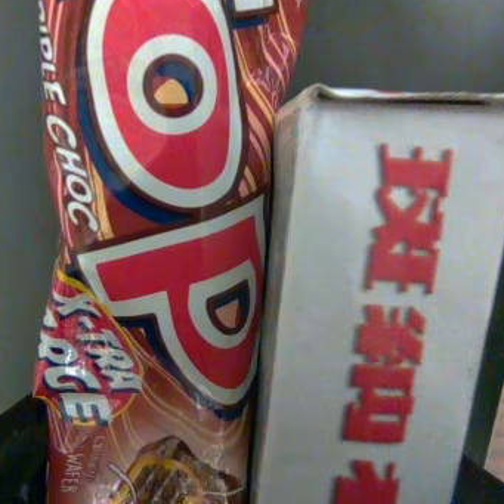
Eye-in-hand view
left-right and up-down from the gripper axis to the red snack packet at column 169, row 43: Left 4 mm, up 68 mm
